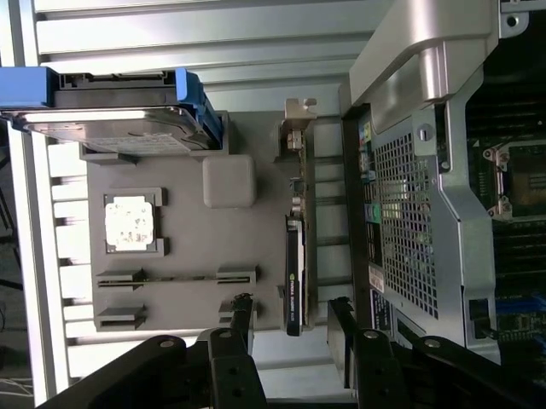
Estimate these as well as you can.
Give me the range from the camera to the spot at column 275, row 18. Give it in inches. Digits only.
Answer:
13
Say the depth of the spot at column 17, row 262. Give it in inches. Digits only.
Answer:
45
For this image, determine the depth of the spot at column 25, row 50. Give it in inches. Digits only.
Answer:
13
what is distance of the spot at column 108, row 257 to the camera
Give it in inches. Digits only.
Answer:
12
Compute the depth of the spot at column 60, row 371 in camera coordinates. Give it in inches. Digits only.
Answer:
13
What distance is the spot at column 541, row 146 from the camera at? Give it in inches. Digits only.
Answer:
12
